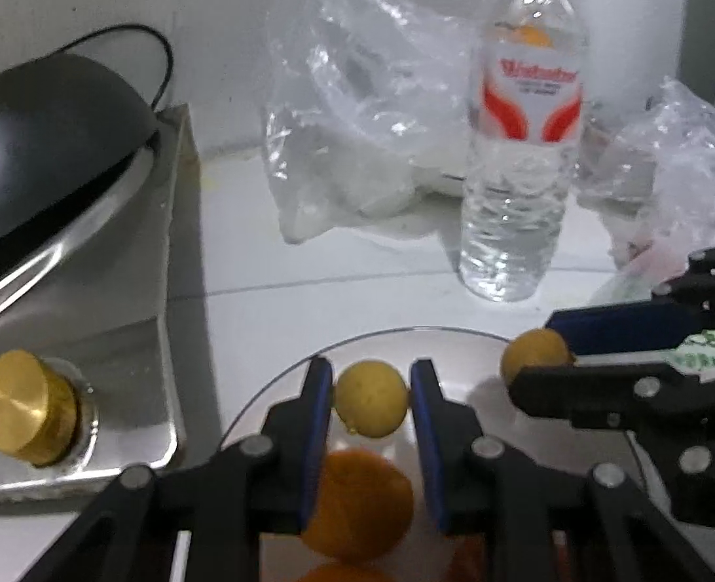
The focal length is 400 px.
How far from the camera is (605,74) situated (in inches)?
21.86

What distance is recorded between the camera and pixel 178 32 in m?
0.365

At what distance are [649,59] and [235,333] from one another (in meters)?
0.890

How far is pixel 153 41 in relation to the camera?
360 mm

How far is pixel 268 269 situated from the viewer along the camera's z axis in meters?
0.290

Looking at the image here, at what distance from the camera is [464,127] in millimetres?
221

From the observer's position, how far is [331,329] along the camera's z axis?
0.796 feet

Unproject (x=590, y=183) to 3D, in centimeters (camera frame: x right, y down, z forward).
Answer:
(21.6, -9.7, 31.7)

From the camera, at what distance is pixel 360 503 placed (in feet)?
0.391

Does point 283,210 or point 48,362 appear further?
point 283,210

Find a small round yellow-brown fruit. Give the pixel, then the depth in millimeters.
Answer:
[372,400], 117 millimeters

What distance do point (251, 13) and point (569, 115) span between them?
1.296ft

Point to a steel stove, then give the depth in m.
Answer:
(44, 373), 0.101 m

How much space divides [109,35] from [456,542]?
1.811 feet

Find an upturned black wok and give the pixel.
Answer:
(11, 156)

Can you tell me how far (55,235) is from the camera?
173 millimetres

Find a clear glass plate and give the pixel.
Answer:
(410, 337)

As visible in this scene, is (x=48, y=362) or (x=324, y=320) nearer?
(x=48, y=362)

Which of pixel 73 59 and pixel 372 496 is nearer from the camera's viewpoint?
pixel 372 496

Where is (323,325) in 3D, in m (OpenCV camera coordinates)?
(-0.021, 0.021, 0.245)

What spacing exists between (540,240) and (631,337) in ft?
0.387
